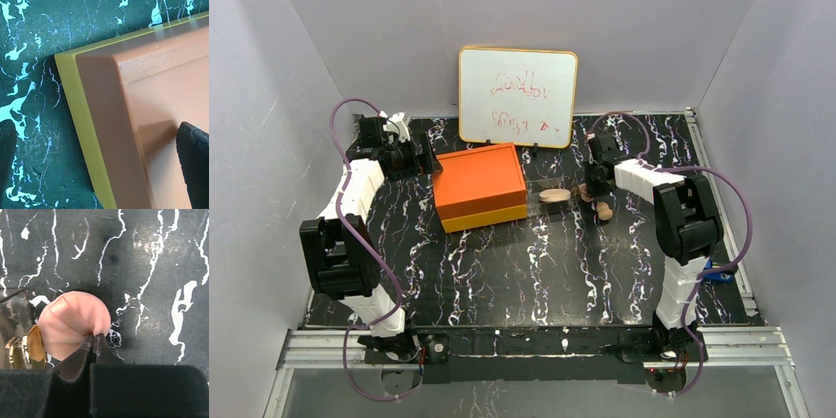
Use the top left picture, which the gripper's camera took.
Question: How much distance lies between the point at (203, 90) and the point at (185, 138), point to point? (Unit: inches)
Answer: About 1.3 inches.

Question: How much distance lies between the point at (201, 168) and the point at (41, 123), point to point? (Unit: inches)
Answer: About 7.3 inches.

Question: How much distance lies between the point at (182, 106) and the point at (33, 192), point to point? (Unit: inches)
Answer: About 7.8 inches.

Question: is the camera less than 10 inches away from the point at (182, 106)
Yes or no?
Answer: Yes.

Question: How far is the point at (41, 123) from me, looking through this camera? (Unit: inches)
Answer: About 10.6 inches.

Question: i need the depth for the point at (203, 90)
(Unit: inches)
Answer: About 5.9 inches.

Question: From the camera's point of view, is the point at (185, 138) or the point at (201, 168) farther away?
Answer: The point at (185, 138).

Question: the camera and the point at (164, 103) less than 2 inches apart? Yes or no?
Answer: No.

